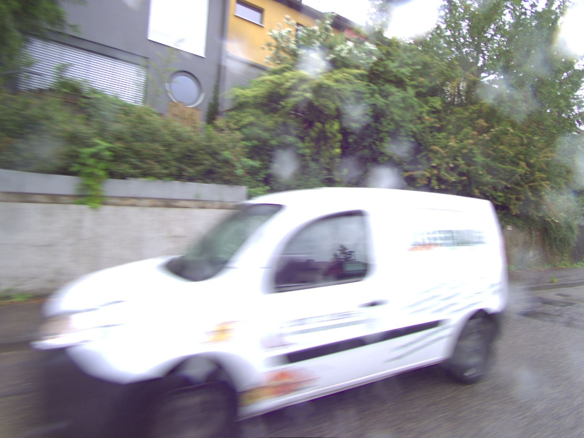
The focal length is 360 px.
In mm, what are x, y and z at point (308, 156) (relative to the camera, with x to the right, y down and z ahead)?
(399, -1463, 8733)

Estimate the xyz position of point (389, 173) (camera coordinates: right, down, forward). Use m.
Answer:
(2.53, -1.12, 9.28)

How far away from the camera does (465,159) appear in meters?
9.84

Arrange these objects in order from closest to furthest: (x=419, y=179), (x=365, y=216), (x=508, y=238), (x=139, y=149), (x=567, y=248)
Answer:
(x=365, y=216)
(x=508, y=238)
(x=139, y=149)
(x=419, y=179)
(x=567, y=248)

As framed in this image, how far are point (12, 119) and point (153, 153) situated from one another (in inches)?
88.1

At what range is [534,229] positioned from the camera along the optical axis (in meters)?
12.7

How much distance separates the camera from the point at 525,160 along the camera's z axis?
37.9ft

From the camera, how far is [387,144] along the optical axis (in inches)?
354

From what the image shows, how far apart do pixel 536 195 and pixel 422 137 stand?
526 cm

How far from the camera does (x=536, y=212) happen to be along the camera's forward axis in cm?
1137

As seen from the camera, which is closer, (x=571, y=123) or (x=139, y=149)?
(x=139, y=149)

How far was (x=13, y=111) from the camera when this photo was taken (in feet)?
20.5

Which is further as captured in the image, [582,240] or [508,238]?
[582,240]

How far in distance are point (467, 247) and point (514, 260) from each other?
79 centimetres

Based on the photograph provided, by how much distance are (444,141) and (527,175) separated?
352cm

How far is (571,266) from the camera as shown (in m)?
12.2

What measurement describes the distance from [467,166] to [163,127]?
7.72m

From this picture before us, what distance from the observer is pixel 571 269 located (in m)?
11.4

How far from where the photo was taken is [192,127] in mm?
7592

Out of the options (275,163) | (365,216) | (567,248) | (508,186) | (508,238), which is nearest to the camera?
(365,216)

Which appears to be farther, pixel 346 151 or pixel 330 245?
pixel 346 151

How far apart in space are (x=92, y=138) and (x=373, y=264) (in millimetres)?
5575

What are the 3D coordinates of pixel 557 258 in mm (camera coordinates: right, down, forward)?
(9781, 1414, 13046)
